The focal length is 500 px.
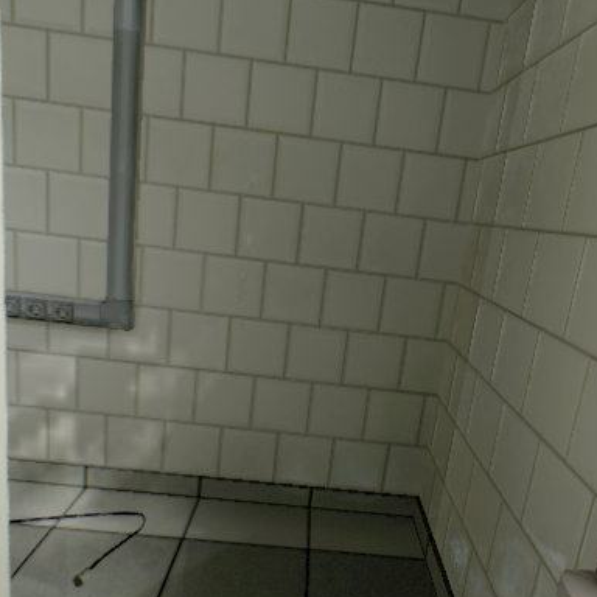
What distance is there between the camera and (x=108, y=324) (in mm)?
2092

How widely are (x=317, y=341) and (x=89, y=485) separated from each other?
1213mm

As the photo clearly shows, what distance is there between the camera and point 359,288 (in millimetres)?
2072

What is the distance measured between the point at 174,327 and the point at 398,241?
3.28 ft

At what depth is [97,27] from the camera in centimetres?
194

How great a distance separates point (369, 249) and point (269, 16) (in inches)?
37.2

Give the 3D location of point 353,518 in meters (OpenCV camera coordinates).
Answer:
(0.26, 1.00, 2.19)

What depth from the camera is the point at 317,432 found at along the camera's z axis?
2194 millimetres

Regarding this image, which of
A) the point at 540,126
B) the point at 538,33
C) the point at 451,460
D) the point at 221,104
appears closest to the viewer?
the point at 540,126

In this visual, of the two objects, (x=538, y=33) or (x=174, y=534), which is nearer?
(x=538, y=33)

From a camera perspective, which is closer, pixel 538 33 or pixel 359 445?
pixel 538 33

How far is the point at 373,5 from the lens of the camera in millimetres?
1883

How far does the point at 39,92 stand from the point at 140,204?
54cm

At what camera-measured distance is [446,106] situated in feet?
6.34

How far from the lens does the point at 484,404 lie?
1.58 meters

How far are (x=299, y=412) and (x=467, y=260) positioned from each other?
3.17 feet

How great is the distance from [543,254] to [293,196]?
3.37 ft

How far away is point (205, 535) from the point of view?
2.00 m

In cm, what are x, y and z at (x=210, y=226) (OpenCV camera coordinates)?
(-35, -29, 205)

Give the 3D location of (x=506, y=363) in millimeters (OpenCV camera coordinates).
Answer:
(631, 197, 1453)

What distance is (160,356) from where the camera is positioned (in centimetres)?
216

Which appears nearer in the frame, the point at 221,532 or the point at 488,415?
the point at 488,415

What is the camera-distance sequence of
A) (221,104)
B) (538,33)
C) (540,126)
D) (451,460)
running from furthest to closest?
(221,104) → (451,460) → (538,33) → (540,126)
